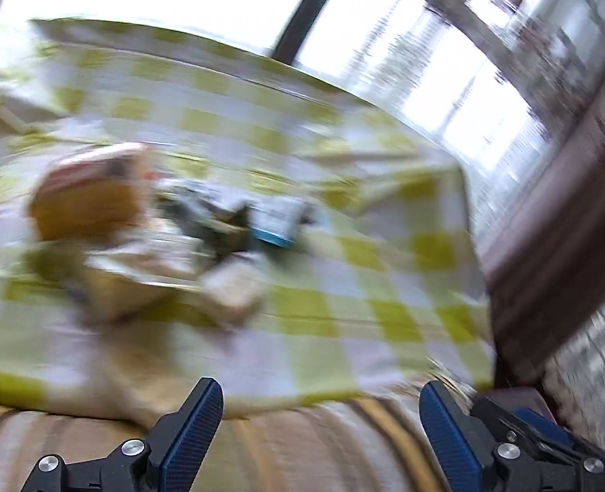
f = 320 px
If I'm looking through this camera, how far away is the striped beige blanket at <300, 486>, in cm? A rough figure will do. Approx. 12 cm.
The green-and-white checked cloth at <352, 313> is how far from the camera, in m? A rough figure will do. Approx. 0.31 m.
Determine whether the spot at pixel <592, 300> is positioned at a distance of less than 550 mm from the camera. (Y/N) N.
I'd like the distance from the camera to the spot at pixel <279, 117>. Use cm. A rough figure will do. Approx. 55 cm.
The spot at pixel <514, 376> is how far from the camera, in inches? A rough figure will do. Approx. 55 in.
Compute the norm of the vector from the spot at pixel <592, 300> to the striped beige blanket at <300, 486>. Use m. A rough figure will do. Approx. 1.72 m.
